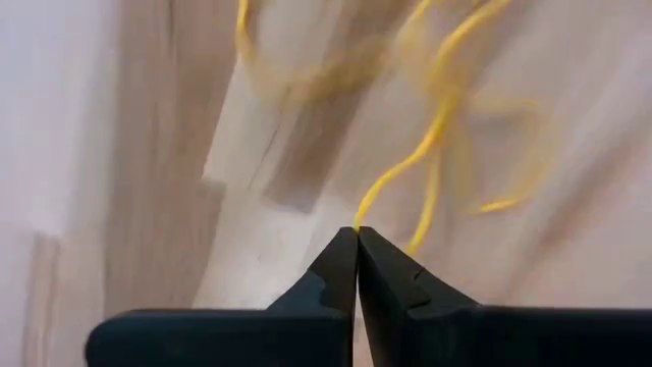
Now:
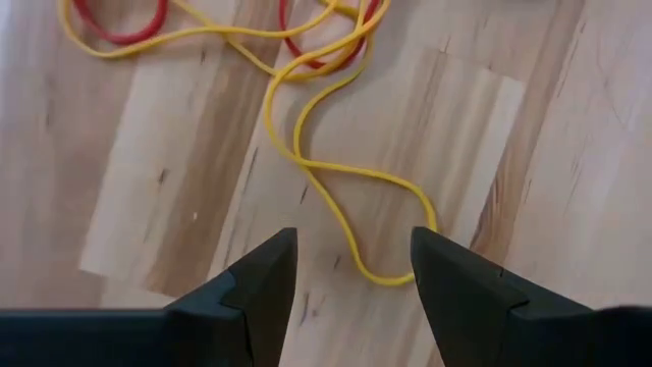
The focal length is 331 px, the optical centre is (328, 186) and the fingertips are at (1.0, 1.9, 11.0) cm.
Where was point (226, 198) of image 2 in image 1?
[349, 119]
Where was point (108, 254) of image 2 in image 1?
[232, 160]
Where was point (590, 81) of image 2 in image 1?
out of view
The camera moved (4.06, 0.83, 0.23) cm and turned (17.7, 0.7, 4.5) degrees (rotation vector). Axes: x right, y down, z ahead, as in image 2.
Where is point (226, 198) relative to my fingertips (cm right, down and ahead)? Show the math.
Match in image 1: (349, 119)
Lens distortion: small
With the camera's turn undone = (349, 119) rotated by (-17.7, -0.7, -4.5) degrees = (343, 221)
Parallax in x = 343 − 226 = 117 px
Pixels from centre = 343 − 328 = 15 px
Depth = (focal length × move right − pixels from centre × move ahead) ÷ parallax = (331 × 4.06 − 15 × 0.23) ÷ 117 = (1343.86 − 3.45) ÷ 117 = 1340.41 ÷ 117 = 11.5 cm
Right of the camera = (x − centre x) × depth ÷ focal length = (226 − 328) × 11.5 ÷ 331 = -3.5 cm
Down from the camera = (y − centre y) × depth ÷ focal length = (198 − 186) × 11.5 ÷ 331 = 0.4 cm
From the fingertips = (right, down, depth) − fingertips = (-3.5, 0.4, 11.5) − (1.0, 1.9, 11.0) = (-4.5, -1.5, 0.5) cm
Between the fingers? maybe
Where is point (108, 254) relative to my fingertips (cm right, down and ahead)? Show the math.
Match in image 1: (232, 160)
Lens distortion: small
With the camera's turn undone = (232, 160) rotated by (-17.7, -0.7, -4.5) degrees = (227, 272)
Parallax in x = 227 − 108 = 119 px
Pixels from centre = 227 − 328 = -101 px
Depth = (focal length × move right − pixels from centre × move ahead) ÷ parallax = (331 × 4.06 − (-101) × 0.23) ÷ 119 = (1343.86 − (-23.23)) ÷ 119 = 1367.09 ÷ 119 = 11.5 cm
Right of the camera = (x − centre x) × depth ÷ focal length = (108 − 328) × 11.5 ÷ 331 = -7.6 cm
Down from the camera = (y − centre y) × depth ÷ focal length = (254 − 186) × 11.5 ÷ 331 = 2.4 cm
From the fingertips = (right, down, depth) − fingertips = (-7.6, 2.4, 11.5) − (1.0, 1.9, 11.0) = (-8.6, 0.5, 0.5) cm
Between the fingers? no
